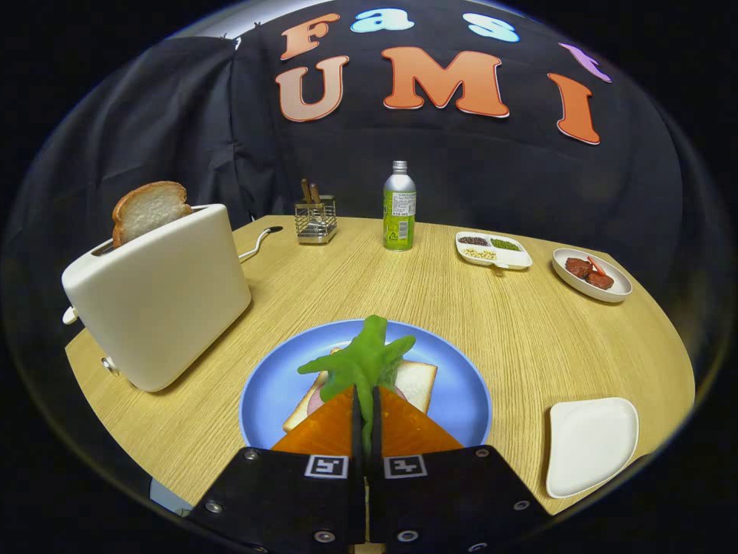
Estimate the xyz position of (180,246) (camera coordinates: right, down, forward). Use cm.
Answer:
(-17.8, -3.5, 18.8)

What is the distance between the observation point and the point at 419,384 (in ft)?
0.620

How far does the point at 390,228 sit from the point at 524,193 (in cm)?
46.9

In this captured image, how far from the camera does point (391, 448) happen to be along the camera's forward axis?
73mm

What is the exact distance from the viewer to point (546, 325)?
0.918 feet

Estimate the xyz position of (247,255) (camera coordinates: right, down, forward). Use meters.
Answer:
(-0.258, -0.054, 0.494)

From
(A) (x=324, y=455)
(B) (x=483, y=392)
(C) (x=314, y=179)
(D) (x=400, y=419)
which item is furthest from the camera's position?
(C) (x=314, y=179)

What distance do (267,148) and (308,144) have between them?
212 millimetres

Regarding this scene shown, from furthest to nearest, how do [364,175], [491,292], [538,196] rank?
[364,175]
[538,196]
[491,292]

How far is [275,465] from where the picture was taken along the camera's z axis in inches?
2.11

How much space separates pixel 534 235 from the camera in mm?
663

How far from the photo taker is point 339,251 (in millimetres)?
512

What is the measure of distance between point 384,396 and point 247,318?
9.75 inches

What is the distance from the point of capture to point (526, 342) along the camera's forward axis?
25.6 centimetres

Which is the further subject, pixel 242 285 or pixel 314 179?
pixel 314 179

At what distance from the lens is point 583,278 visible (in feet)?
1.210

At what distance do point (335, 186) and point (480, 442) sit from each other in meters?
0.887

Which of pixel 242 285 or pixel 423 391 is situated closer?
pixel 423 391

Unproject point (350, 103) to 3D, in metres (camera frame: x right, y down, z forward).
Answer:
(-0.060, -0.650, 0.630)

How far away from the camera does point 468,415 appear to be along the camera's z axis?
0.535 ft

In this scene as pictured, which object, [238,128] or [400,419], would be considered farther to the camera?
[238,128]

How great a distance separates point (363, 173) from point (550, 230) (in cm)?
64.2

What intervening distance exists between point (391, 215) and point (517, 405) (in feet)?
1.376
